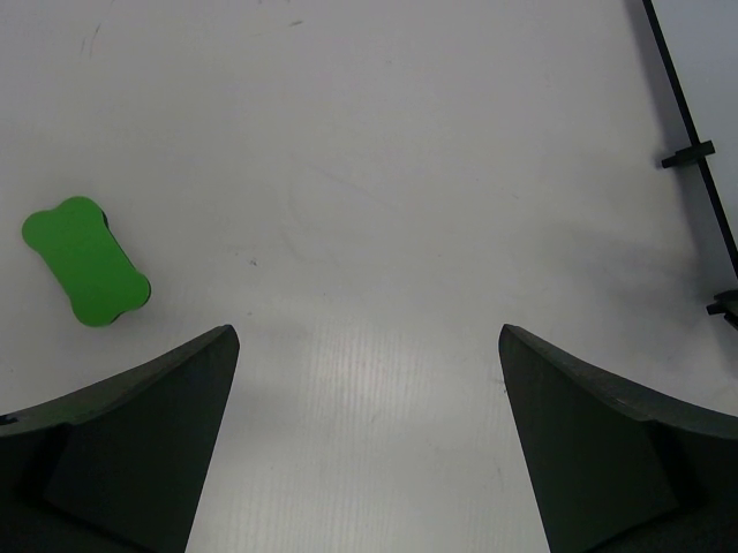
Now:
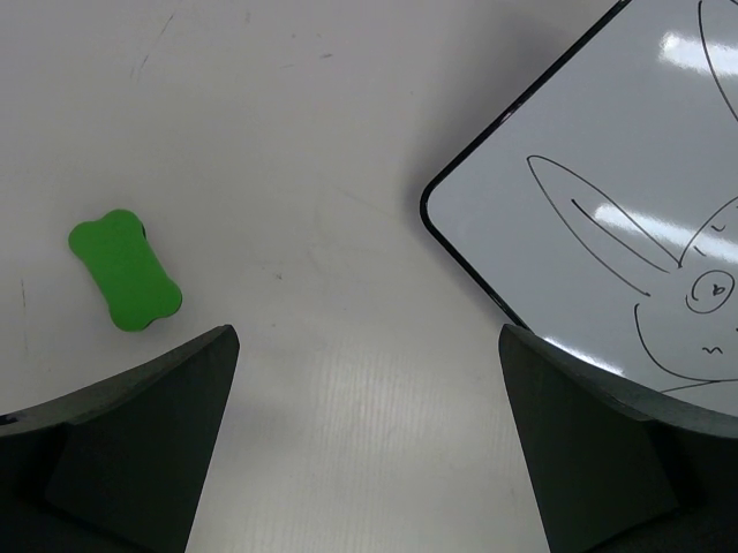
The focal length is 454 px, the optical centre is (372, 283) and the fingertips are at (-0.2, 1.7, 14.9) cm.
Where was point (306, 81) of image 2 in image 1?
[276, 51]
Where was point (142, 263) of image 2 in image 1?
[104, 254]
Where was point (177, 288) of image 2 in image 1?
[144, 279]
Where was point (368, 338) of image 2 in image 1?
[349, 323]
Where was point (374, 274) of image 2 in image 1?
[355, 257]
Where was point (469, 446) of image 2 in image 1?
[455, 428]
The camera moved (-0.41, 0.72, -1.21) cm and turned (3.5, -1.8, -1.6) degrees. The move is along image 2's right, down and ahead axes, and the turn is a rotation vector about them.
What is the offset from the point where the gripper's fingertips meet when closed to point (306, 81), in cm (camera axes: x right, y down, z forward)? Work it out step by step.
In image 1: (276, 51)
Lens distortion: small
With the camera's turn undone = (276, 51) rotated by (-3.5, 1.8, 1.6) degrees = (299, 84)
Parallax in x = 299 − 306 = -7 px, too small to triangulate
Depth ≈ 34.5 cm
Right of the camera ≈ -5.0 cm
Down from the camera ≈ -15.5 cm
Offset = (right, down, depth) − fingertips = (-5.0, -15.5, 34.5) − (-0.2, 1.7, 14.9) = (-4.8, -17.2, 19.6) cm
Would the fingertips close on that exact spot? no
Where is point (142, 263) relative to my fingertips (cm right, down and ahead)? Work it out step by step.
In image 1: (104, 254)
Lens distortion: small
With the camera's turn undone = (104, 254) rotated by (-3.5, 1.8, 1.6) degrees = (124, 275)
Parallax in x = 124 − 142 = -18 px
Pixels from centre = 124 − 372 = -248 px
Depth = (focal length × move right − pixels from centre × move ahead) / parallax = (454 × (-0.41) − (-248) × (-1.21)) / (-18) = (-186.14 − 300.08) / (-18) = -486.22 / (-18) = 27.0 cm
Right of the camera = (x − centre x) × depth / focal length = (142 − 372) × 27.0 / 454 = -13.7 cm
Down from the camera = (y − centre y) × depth / focal length = (263 − 283) × 27.0 / 454 = -1.2 cm
Offset = (right, down, depth) − fingertips = (-13.7, -1.2, 27.0) − (-0.2, 1.7, 14.9) = (-13.5, -2.9, 12.1) cm
Would the fingertips close on that exact spot? no
